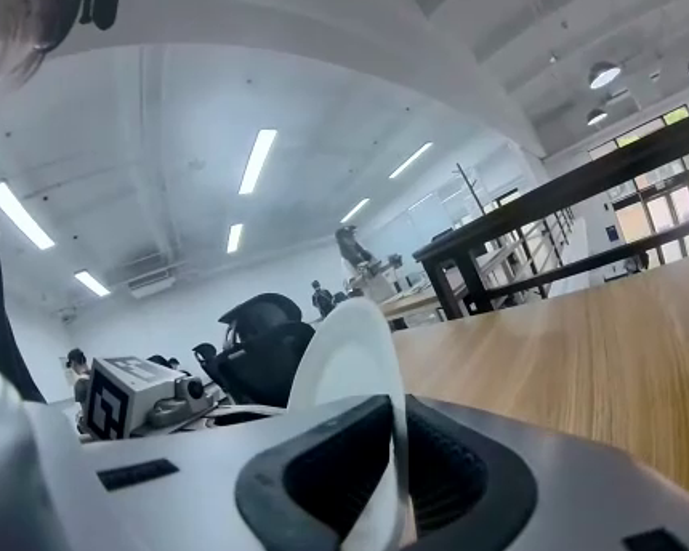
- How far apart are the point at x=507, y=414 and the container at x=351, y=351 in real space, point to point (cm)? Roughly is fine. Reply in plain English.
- 25cm or so.
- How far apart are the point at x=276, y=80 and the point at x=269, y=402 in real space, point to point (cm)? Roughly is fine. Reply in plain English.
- 343cm or so.
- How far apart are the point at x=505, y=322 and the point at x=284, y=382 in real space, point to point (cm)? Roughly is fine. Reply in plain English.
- 71cm or so.
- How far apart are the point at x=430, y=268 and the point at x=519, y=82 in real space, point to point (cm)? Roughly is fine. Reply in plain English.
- 559cm or so.
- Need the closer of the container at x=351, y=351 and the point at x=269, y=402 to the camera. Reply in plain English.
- Closer: the container at x=351, y=351
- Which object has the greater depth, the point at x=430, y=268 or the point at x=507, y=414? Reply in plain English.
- The point at x=430, y=268 is further away.
